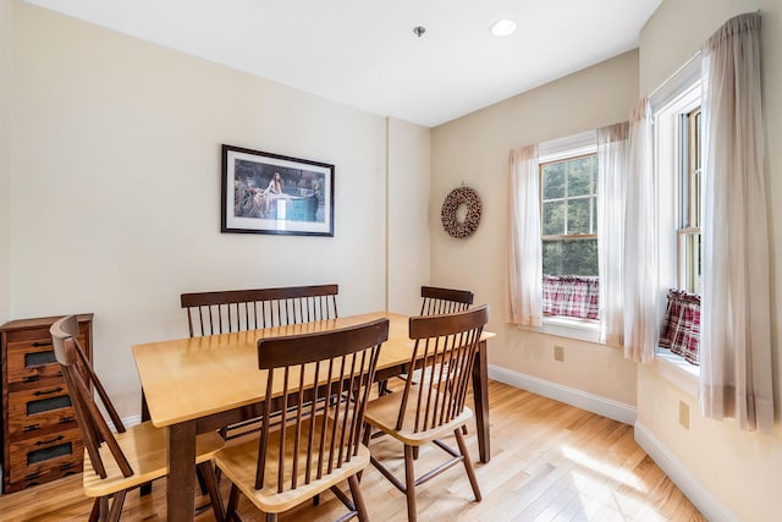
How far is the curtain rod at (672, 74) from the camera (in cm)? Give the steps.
Opposite edges: (648, 97), (701, 51)
Physical size ≈ 37.8 cm
Apparent size = sqrt((701 - 648)^2 + (97 - 51)^2) = 70 px
Focal length ≈ 350 px
Depth = focal length * physical size / apparent size = 350 * 37.8 / 70 = 189.0 cm
